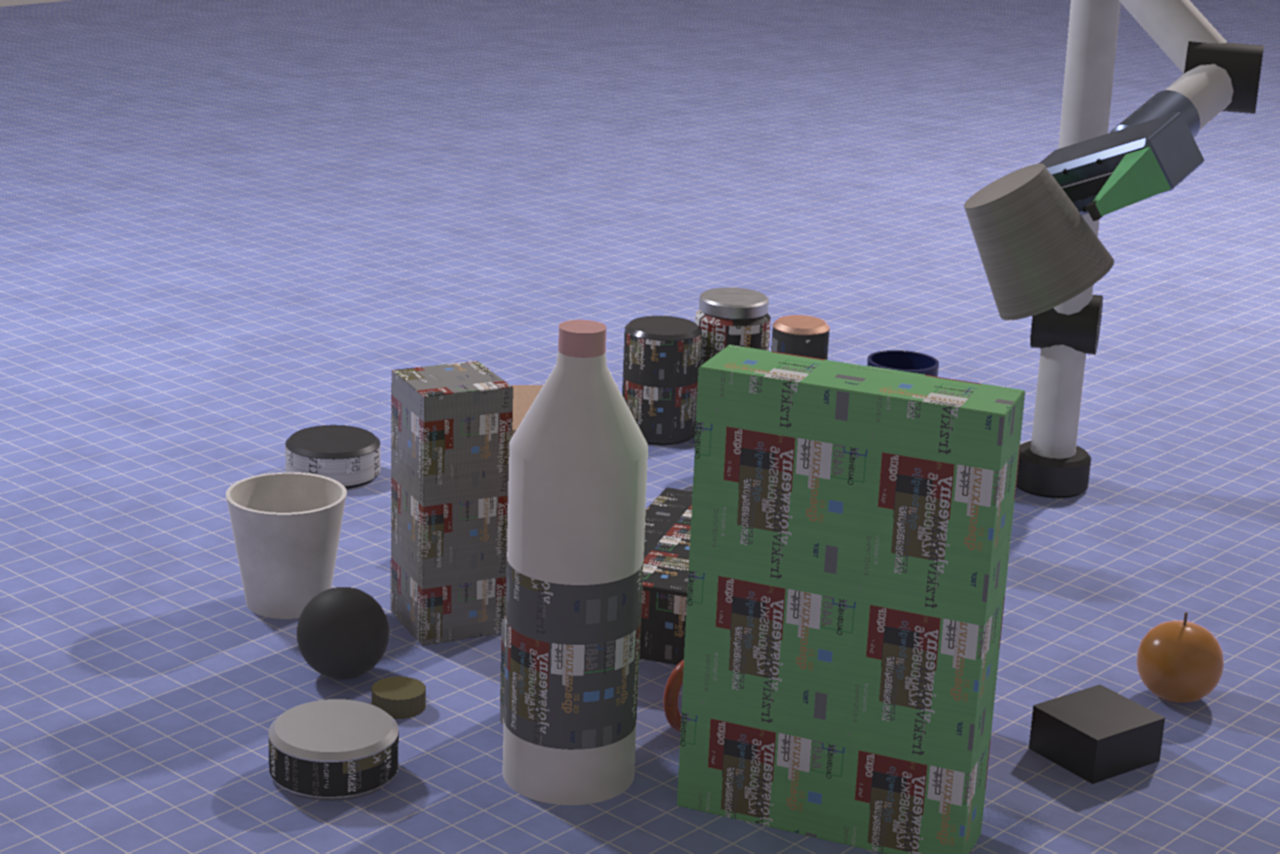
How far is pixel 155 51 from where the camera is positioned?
13.418ft

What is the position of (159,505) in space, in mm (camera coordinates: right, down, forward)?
(-416, 68, 1916)

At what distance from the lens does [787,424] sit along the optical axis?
4.380 feet

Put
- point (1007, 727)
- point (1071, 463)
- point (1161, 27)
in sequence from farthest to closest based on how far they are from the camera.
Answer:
point (1071, 463), point (1161, 27), point (1007, 727)

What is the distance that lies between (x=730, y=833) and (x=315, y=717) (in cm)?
28.6

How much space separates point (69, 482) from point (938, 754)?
92.6 centimetres

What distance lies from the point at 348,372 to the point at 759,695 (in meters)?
1.000

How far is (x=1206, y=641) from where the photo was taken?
1599 mm

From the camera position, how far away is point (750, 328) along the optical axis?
2.125m

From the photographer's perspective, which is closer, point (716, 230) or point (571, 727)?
point (571, 727)

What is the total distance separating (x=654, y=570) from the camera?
166.4 centimetres

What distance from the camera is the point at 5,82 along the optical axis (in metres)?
3.742

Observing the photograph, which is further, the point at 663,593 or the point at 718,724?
the point at 663,593

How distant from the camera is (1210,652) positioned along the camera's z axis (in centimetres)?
159.6

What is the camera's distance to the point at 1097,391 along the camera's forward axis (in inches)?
91.85

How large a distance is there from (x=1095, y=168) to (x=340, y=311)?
110.0cm

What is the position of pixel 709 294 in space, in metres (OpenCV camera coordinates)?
(0.067, -0.129, 2.151)
